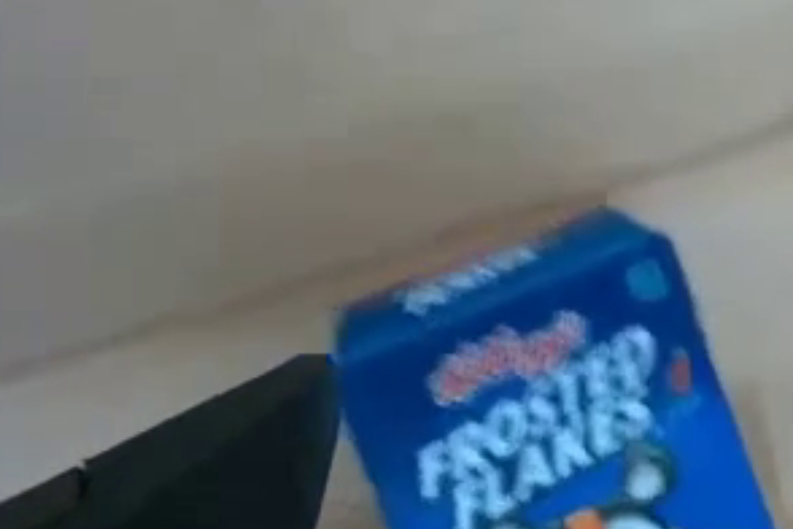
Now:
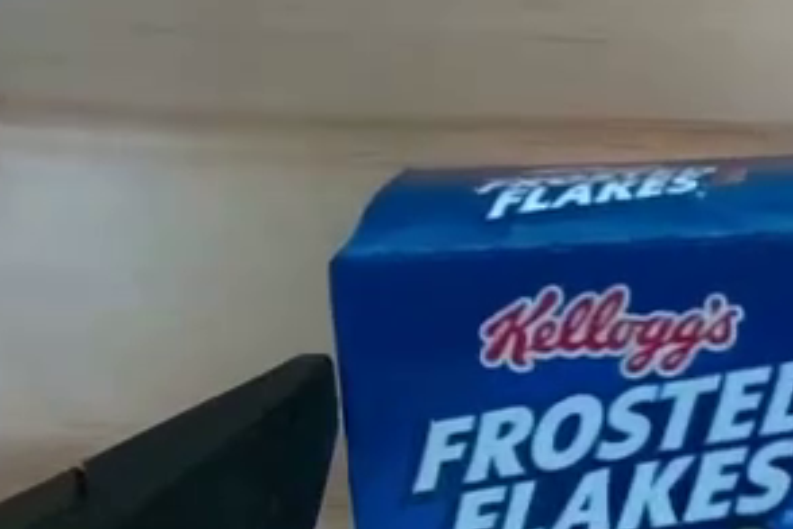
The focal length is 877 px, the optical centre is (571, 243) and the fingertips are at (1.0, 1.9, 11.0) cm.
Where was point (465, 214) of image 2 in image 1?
[400, 317]
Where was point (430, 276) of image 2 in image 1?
[390, 362]
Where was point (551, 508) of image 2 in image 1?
[512, 478]
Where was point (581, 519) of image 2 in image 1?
[533, 479]
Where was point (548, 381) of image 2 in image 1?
[482, 400]
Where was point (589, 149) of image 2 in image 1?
[460, 248]
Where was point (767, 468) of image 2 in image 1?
[633, 406]
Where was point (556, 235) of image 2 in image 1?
[456, 311]
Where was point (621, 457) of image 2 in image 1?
[543, 431]
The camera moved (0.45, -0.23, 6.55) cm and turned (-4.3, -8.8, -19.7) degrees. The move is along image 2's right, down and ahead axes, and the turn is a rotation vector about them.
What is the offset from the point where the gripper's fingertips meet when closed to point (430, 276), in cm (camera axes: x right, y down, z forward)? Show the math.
Match in image 1: (390, 362)
Lens distortion: small
Corrected for the turn = (390, 362) rotated by (4.3, 8.8, 19.7) degrees = (508, 251)
Shift in x = 508 - 430 = 78 px
Pixels from centre = 508 - 571 = -63 px
Depth = (focal length · move right - pixels from centre · move ahead) / shift = (877 · 0.45 - (-63) · 6.55) / 78 = (394.65 - (-412.65)) / 78 = 807.3 / 78 = 10.3 cm
Right of the camera = (x - centre x) · depth / focal length = (430 - 571) · 10.3 / 877 = -1.7 cm
Down from the camera = (y - centre y) · depth / focal length = (276 - 243) · 10.3 / 877 = 0.4 cm
Offset = (right, down, depth) - fingertips = (-1.7, 0.4, 10.3) - (1.0, 1.9, 11.0) = (-2.7, -1.5, -0.7) cm
Between the fingers? maybe
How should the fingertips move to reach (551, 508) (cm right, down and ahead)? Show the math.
Match in image 1: (512, 478)
Lens distortion: small
Corrected for the turn = (512, 478) rotated by (4.3, 8.8, 19.7) degrees = (581, 399)
Shift in y = 399 - 508 = -109 px
Pixels from centre = 399 - 243 = 156 px
Depth = (focal length · move down - pixels from centre · move ahead) / shift = (877 · (-0.23) - 156 · 6.55) / (-109) = (-201.71 - 1021.8) / (-109) = -1223.51 / (-109) = 11.2 cm
Right of the camera = (x - centre x) · depth / focal length = (551 - 571) · 11.2 / 877 = -0.3 cm
Down from the camera = (y - centre y) · depth / focal length = (508 - 243) · 11.2 / 877 = 3.4 cm
Offset = (right, down, depth) - fingertips = (-0.3, 3.4, 11.2) - (1.0, 1.9, 11.0) = (-1.3, 1.5, 0.2) cm
Between the fingers? maybe
